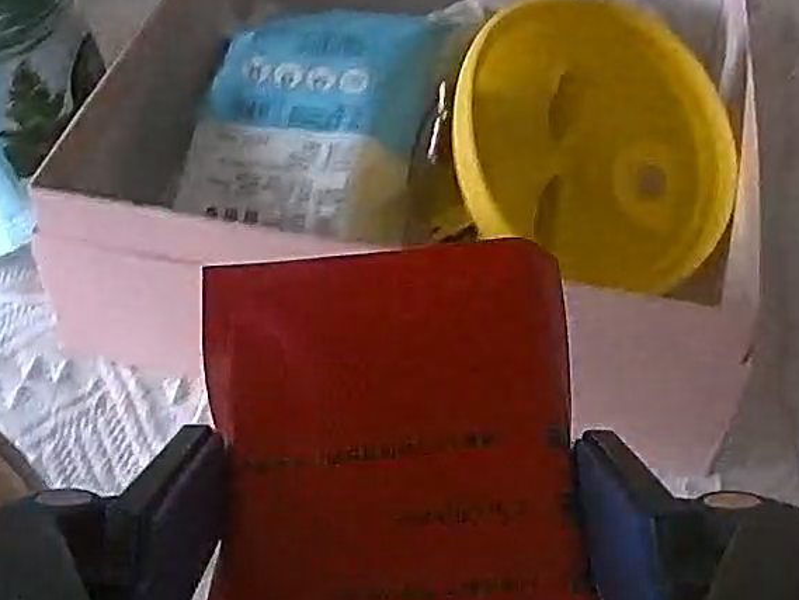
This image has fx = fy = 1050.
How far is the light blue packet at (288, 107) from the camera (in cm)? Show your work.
Real span ≈ 6.8 cm
Edges: (209, 90), (429, 137)
Span in pixels = √((429 - 209)² + (137 - 90)²) = 225 px
Depth = focal length · real span / span in pixels = 1050 · 6.8 / 225 = 31.7 cm
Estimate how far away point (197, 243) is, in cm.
25.3
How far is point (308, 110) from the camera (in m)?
0.302
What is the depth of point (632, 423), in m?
0.247
